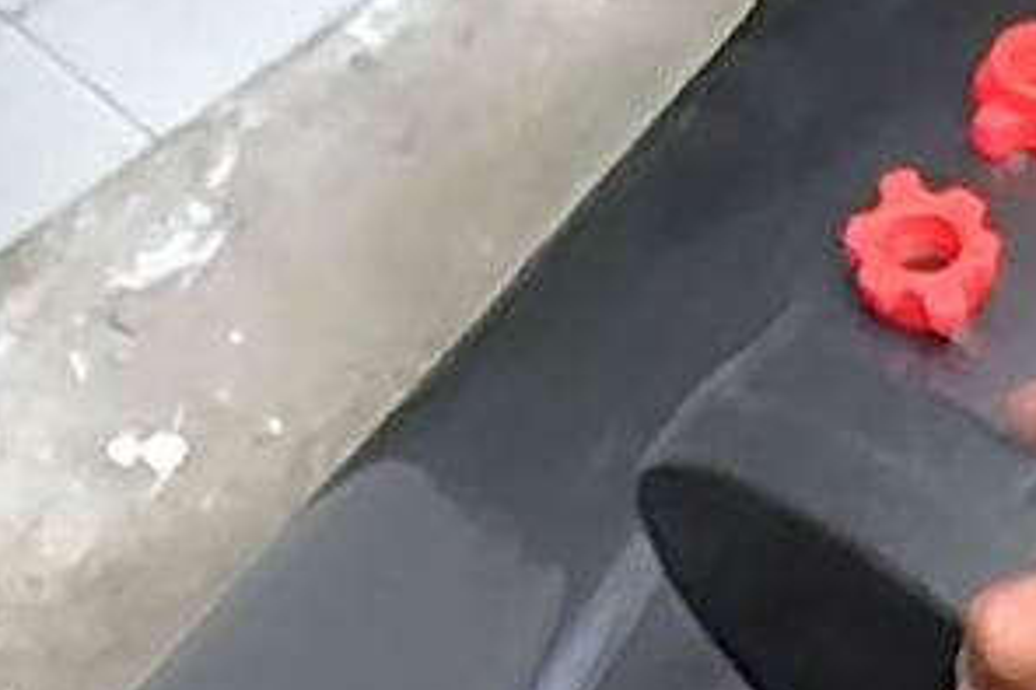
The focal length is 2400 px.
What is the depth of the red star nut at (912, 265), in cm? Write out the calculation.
Edge pixels: (847, 219), (992, 287)
True size ≈ 4.5 cm
Size in the image = √((992 - 847)² + (287 - 219)²) = 160 px
Depth = focal length · true size / size in the image = 2400 · 4.5 / 160 = 67.5 cm
